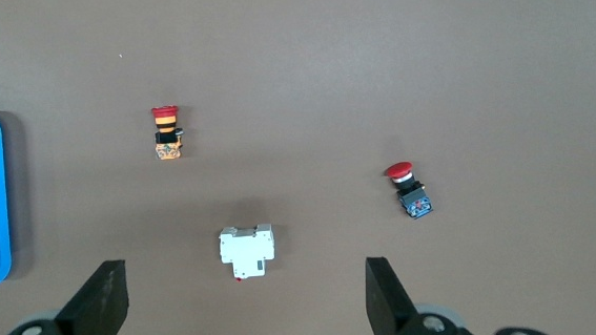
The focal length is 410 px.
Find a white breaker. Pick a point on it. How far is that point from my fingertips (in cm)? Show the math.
Where the fingertips would meet: at (245, 266), depth ≈ 16.4 cm
White breaker: at (245, 248), depth ≈ 59.0 cm
Forward = object depth − fingertip depth = 59.0 − 16.4 = 42.6 cm
Right of the fingertips ≈ -2.8 cm
Down from the fingertips ≈ 12.9 cm
Distance = √(forward² + right² + down²) = √(42.6² + (-2.8)² + 12.9²) = 44.6 cm
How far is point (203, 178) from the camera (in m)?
0.62
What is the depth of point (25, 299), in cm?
63.9
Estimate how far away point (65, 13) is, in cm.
61.7
